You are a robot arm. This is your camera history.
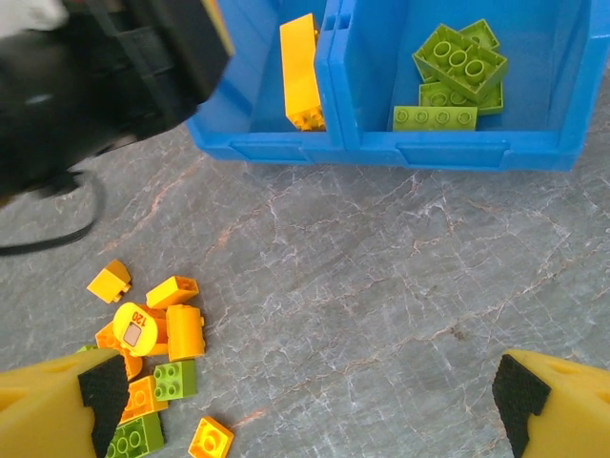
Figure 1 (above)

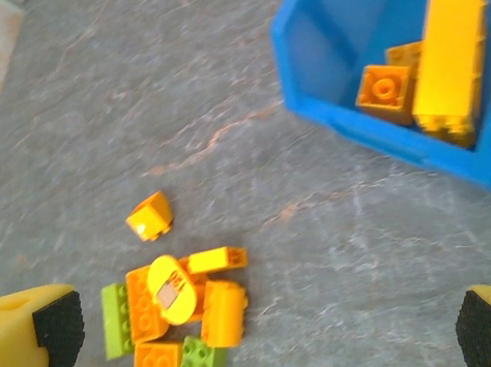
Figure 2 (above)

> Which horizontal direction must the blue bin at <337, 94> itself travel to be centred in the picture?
left
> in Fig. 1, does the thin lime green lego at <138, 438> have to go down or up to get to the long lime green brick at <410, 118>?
up
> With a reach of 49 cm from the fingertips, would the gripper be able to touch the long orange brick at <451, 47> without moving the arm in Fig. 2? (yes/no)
yes
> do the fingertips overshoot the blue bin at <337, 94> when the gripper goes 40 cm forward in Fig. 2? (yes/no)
yes
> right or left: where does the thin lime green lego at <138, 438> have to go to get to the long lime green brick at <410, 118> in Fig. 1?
right
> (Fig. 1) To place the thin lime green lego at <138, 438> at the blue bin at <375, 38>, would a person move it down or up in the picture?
up
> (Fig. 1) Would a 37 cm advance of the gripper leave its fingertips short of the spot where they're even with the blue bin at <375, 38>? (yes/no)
no
